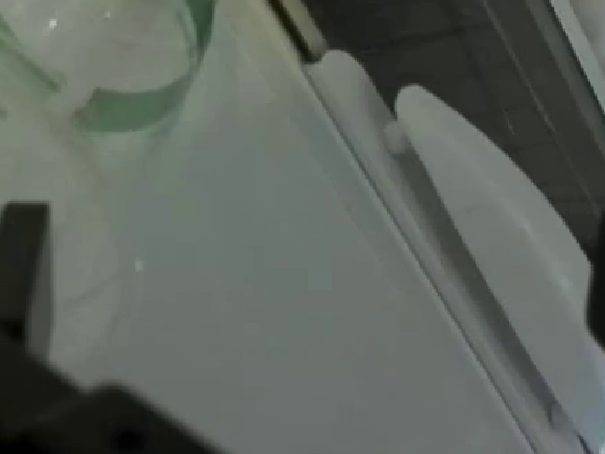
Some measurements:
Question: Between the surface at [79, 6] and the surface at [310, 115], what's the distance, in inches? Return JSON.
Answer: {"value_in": 4}

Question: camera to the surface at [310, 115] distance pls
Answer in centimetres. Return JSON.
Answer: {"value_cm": 28}

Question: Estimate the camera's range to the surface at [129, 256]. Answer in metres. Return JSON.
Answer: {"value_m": 0.36}

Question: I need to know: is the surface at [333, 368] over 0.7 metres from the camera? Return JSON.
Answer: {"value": false}

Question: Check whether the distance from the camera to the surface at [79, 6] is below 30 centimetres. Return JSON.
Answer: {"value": true}

